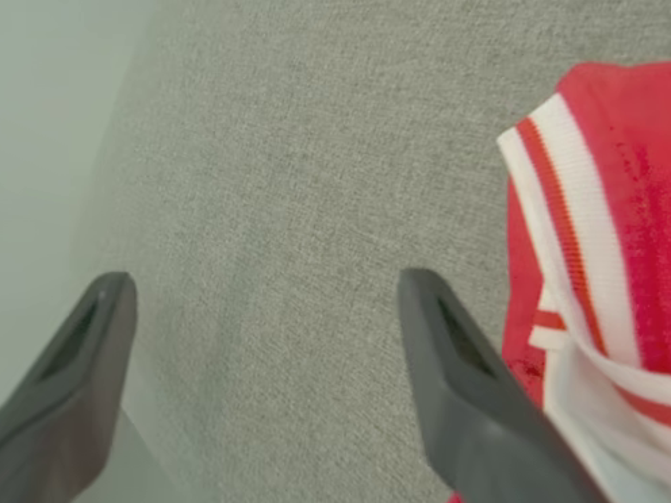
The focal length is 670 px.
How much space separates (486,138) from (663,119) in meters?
0.069

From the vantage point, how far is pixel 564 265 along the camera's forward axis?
147mm

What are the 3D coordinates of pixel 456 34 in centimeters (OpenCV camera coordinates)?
(4.0, -7.4, 23.5)

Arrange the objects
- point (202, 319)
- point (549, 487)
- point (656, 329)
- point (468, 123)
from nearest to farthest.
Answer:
point (549, 487) → point (656, 329) → point (468, 123) → point (202, 319)

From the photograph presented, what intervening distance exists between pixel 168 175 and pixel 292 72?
125 mm

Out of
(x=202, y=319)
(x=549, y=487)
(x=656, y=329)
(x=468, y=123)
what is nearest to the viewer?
(x=549, y=487)

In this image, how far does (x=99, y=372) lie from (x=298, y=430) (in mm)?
182

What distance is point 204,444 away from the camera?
0.310 meters

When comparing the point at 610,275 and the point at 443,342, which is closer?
the point at 443,342

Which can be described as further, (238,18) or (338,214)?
(238,18)

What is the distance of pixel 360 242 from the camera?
0.814 ft

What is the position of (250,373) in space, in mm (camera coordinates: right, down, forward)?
(-37, 53, 288)

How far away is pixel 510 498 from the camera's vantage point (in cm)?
7.5

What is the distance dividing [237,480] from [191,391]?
0.057 m

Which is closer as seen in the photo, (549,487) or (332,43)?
(549,487)

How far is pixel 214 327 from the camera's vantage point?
318 millimetres

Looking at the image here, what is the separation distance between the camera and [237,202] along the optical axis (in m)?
0.322

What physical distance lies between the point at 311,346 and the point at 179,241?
13.6 centimetres

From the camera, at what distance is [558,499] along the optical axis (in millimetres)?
72

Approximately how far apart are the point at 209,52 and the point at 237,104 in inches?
2.67

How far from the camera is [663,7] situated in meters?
0.181

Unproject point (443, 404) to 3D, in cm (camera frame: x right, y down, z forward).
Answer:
(1.3, 1.9, 8.7)

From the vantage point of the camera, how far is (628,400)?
13.3cm
